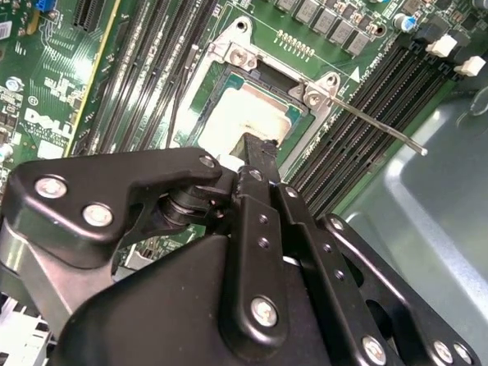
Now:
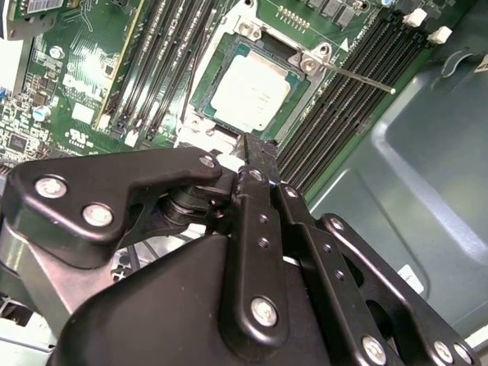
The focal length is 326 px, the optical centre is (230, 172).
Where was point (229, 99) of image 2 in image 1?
[219, 137]
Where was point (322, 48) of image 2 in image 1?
[329, 79]
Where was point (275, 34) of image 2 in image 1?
[274, 63]
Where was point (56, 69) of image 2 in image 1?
[15, 103]
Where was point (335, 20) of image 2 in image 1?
[345, 46]
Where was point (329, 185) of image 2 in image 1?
hidden
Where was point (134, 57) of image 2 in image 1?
[107, 90]
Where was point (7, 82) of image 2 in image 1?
out of view
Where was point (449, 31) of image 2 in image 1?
[482, 62]
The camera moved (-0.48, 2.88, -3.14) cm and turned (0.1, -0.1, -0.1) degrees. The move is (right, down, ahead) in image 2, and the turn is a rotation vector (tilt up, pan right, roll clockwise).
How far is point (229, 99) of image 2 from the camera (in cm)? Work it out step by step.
Match in image 1: (219, 137)
Lens distortion: small
With the camera's turn undone = (219, 137) rotated by (-0.1, 0.1, 0.1) degrees = (220, 138)
Parallax in y = 138 - 99 = 39 px
Pixels from centre = 138 - 172 = -34 px
Depth = (focal length × move down - pixels from centre × move ahead) / parallax = (326 × 2.88 - (-34) × (-3.14)) / 39 = (938.88 - 106.76) / 39 = 832.12 / 39 = 21.3 cm
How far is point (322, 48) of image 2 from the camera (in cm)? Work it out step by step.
Match in image 1: (329, 79)
Lens distortion: small
With the camera's turn undone = (329, 79) rotated by (-0.1, 0.1, 0.1) degrees = (330, 80)
Parallax in y = 80 - 48 = 32 px
Pixels from centre = 80 - 172 = -92 px
Depth = (focal length × move down - pixels from centre × move ahead) / parallax = (326 × 2.88 - (-92) × (-3.14)) / 32 = (938.88 - 288.88) / 32 = 650 / 32 = 20.3 cm
